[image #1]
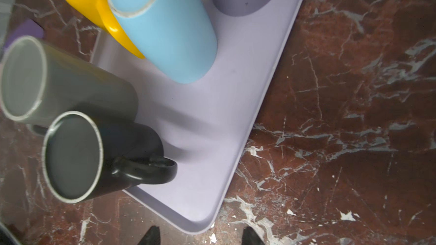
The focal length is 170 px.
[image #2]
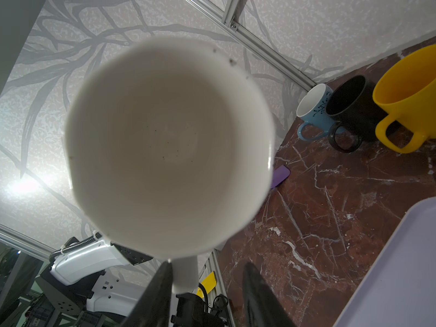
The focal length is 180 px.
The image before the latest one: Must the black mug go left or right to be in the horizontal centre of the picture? Right
